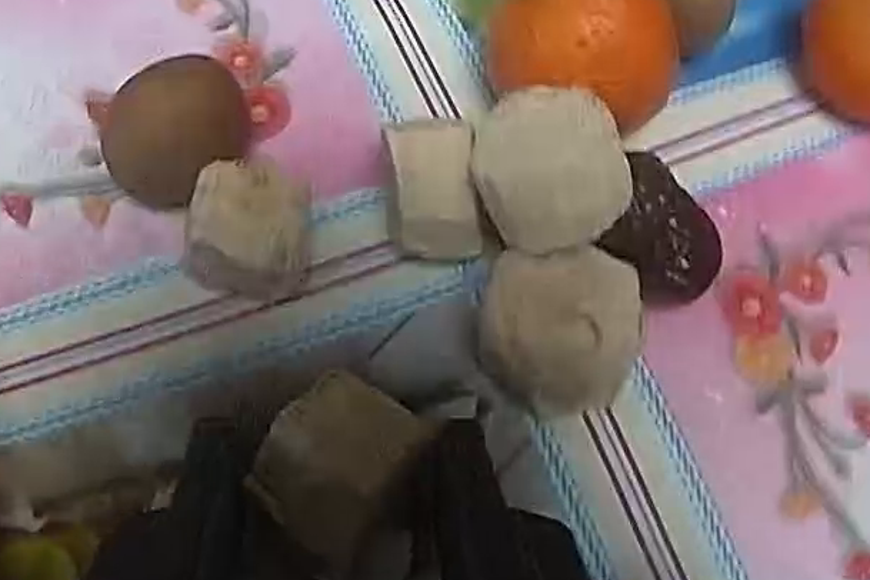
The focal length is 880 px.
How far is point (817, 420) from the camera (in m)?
0.13
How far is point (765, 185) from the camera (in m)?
0.15
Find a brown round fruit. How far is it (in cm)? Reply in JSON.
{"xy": [185, 117], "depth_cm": 14.0}
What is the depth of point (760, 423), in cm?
13.0
